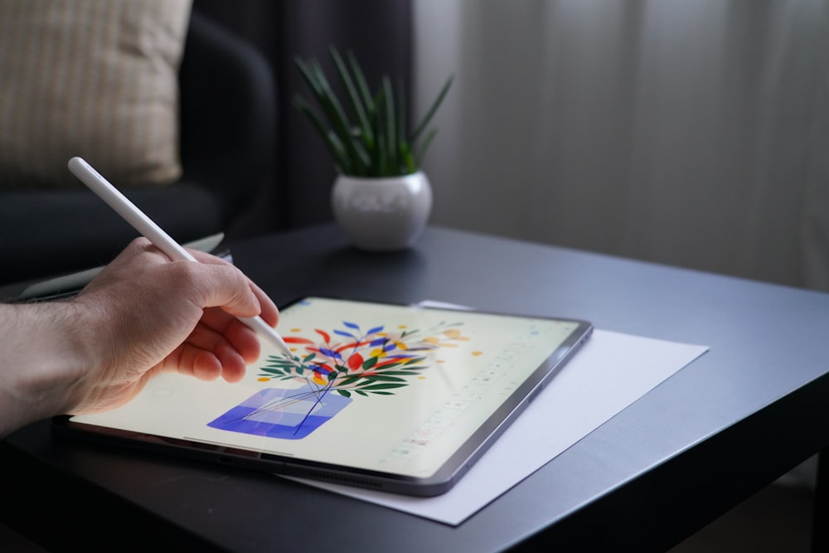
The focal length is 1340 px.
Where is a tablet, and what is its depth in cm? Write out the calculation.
Pixel: (356, 396)
Edge pixels: (61, 434), (588, 334)
Span in the image = sqrt((588 - 61)**2 + (434 - 334)**2) = 536 px
Actual span ~ 31.9 cm
Depth = focal length * actual span / span in the image = 1340 * 31.9 / 536 = 79.8 cm
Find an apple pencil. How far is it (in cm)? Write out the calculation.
Pixel: (155, 234)
Edge pixels: (70, 159), (293, 355)
Span in the image = sqrt((293 - 70)**2 + (355 - 159)**2) = 297 px
Actual span ~ 18.0 cm
Depth = focal length * actual span / span in the image = 1340 * 18.0 / 297 = 81.2 cm
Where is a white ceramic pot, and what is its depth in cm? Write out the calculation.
Pixel: (382, 210)
Edge pixels: (333, 211), (431, 208)
Span in the image = sqrt((431 - 333)**2 + (211 - 208)**2) = 98 px
Actual span ~ 8.6 cm
Depth = focal length * actual span / span in the image = 1340 * 8.6 / 98 = 117.6 cm
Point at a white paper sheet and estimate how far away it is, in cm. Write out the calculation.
Pixel: (560, 415)
Edge pixels: (408, 511), (703, 346)
Span in the image = sqrt((703 - 408)**2 + (511 - 346)**2) = 338 px
Actual span ~ 20.1 cm
Depth = focal length * actual span / span in the image = 1340 * 20.1 / 338 = 79.7 cm
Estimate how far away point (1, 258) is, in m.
1.310
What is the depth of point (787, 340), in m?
0.913
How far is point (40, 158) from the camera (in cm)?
154.8
